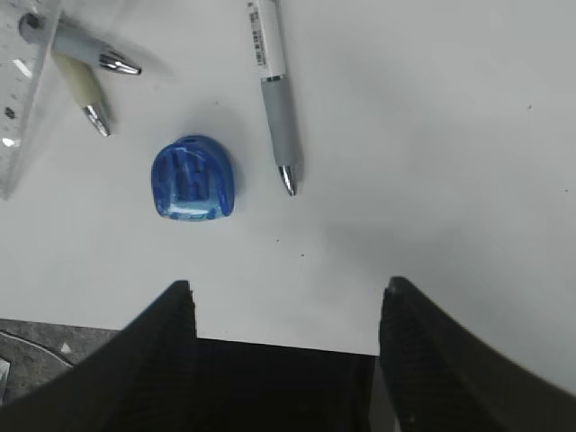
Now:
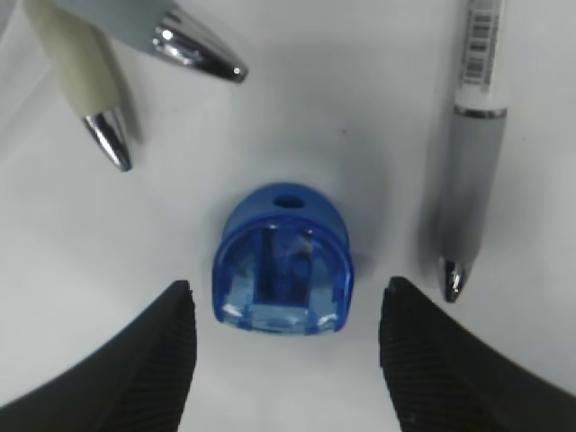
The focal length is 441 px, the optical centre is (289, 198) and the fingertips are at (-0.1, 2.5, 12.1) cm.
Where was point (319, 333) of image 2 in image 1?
[215, 218]
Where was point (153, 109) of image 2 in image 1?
[119, 102]
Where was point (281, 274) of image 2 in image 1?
[189, 184]
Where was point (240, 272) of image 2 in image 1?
[166, 185]
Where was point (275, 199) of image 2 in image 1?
[182, 140]
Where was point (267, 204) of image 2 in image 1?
[176, 142]
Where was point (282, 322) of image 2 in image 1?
[193, 212]
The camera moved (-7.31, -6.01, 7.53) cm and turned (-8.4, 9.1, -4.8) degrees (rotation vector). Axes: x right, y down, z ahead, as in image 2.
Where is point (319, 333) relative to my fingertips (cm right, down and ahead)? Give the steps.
Same point in image 1: (215, 218)
Lens distortion: small
Corrected for the turn = (215, 218) rotated by (8.4, -9.1, 4.8) degrees = (141, 143)
Disparity in y = 143 - 333 = -190 px
Pixels from centre = 143 - 198 = -55 px
Depth = (focal length * move down - pixels from centre * move ahead) / disparity = (441 * (-6.01) - (-55) * 7.53) / (-190) = (-2650.41 - (-414.15)) / (-190) = -2236.26 / (-190) = 11.8 cm
Right of the camera = (x - centre x) * depth / focal length = (319 - 289) * 11.8 / 441 = 0.8 cm
Down from the camera = (y - centre y) * depth / focal length = (333 - 198) * 11.8 / 441 = 3.6 cm
Offset = (right, down, depth) - fingertips = (0.8, 3.6, 11.8) - (-0.1, 2.5, 12.1) = (0.9, 1.1, -0.3) cm
Between the fingers? yes
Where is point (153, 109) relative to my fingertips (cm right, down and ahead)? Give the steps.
Same point in image 1: (119, 102)
Lens distortion: small
Corrected for the turn = (119, 102) rotated by (8.4, -9.1, 4.8) degrees = (34, 1)
Disparity in x = 34 - 153 = -119 px
Pixels from centre = 34 - 289 = -255 px
Depth = (focal length * move right - pixels from centre * move ahead) / disparity = (441 * (-7.31) - (-255) * 7.53) / (-119) = (-3223.71 - (-1920.15)) / (-119) = -1303.56 / (-119) = 11.0 cm
Right of the camera = (x - centre x) * depth / focal length = (153 - 289) * 11.0 / 441 = -3.4 cm
Down from the camera = (y - centre y) * depth / focal length = (109 - 198) * 11.0 / 441 = -2.2 cm
Offset = (right, down, depth) - fingertips = (-3.4, -2.2, 11.0) - (-0.1, 2.5, 12.1) = (-3.3, -4.7, -1.1) cm
Between the fingers? no
